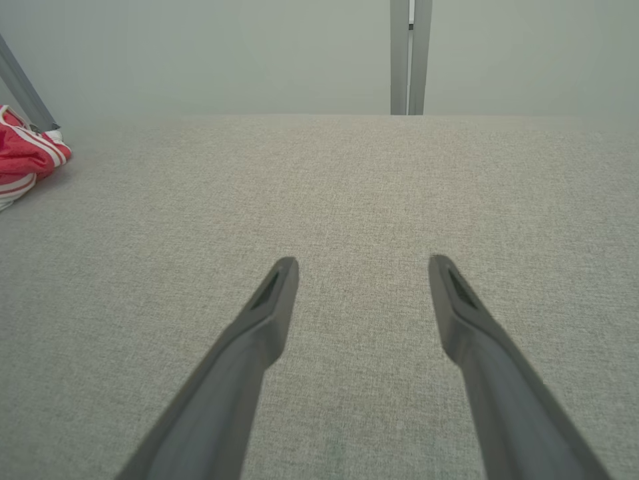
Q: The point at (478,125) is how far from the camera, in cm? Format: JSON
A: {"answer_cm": 38.9}
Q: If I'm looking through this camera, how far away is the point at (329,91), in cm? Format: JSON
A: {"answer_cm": 73.3}
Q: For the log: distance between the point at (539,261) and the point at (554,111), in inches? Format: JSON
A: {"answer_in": 23.5}
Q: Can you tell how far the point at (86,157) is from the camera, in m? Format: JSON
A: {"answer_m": 0.440}
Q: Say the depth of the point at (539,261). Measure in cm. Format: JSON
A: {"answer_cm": 22.0}
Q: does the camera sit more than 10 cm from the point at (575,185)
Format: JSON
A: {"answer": true}
